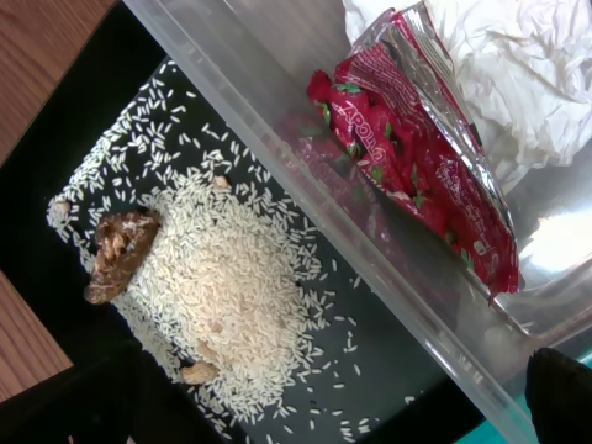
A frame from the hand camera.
How far does the black tray seen at (119, 61) sit from the gripper fingertips? [inches] Answer in a sentence.
It's 8.6 inches.

Is the white napkin seen at (549, 57) sitting left or right of the fingertips? Tell me briefly.
Right, as far as I can tell.

By how much should the gripper move forward to bring its tips level with the white napkin seen at (549, 57)? [inches] Tell me briefly.
Approximately 4.0 inches.

